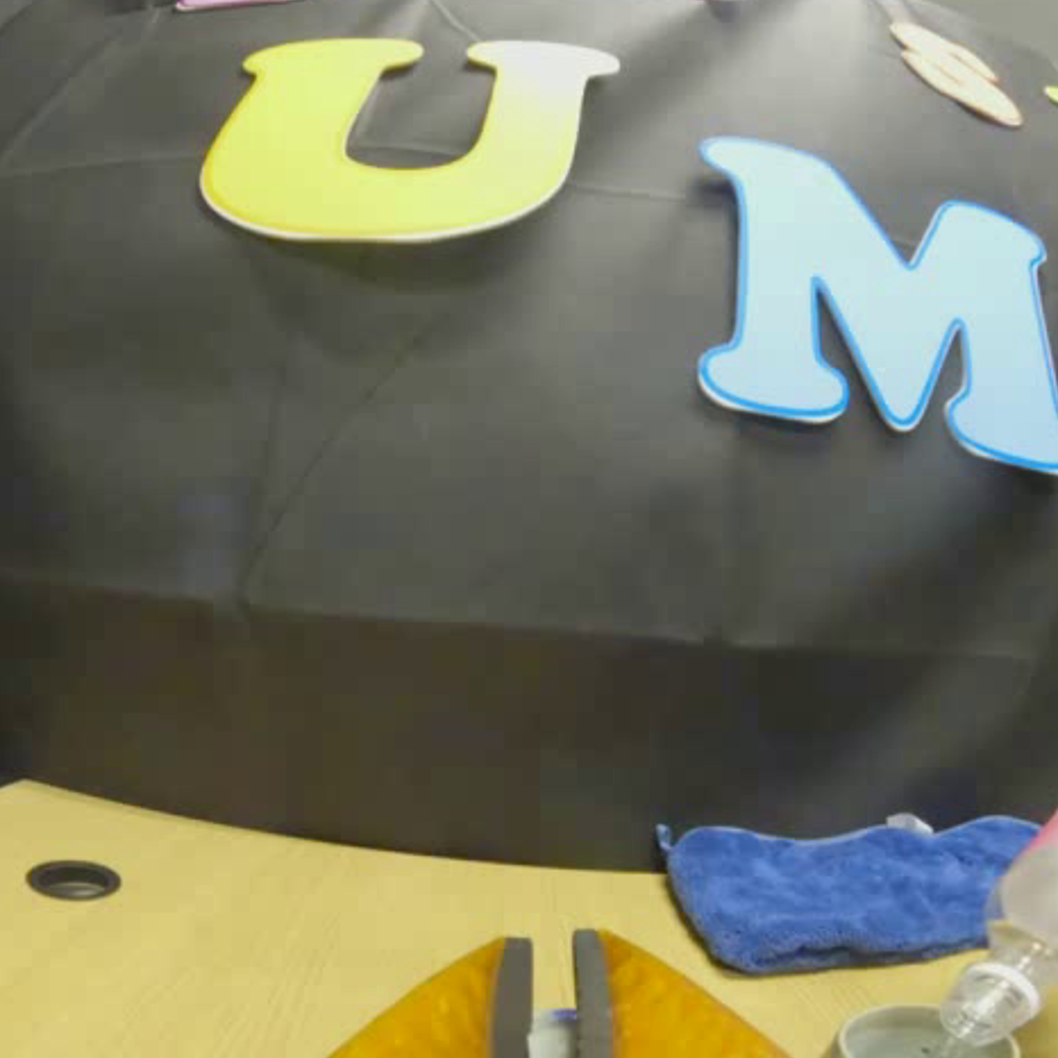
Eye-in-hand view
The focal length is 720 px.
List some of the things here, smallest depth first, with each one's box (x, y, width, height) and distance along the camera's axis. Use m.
- blue towel: [661, 817, 377, 157]; 0.392 m
- yellow letter U: [202, 39, 418, 204]; 0.440 m

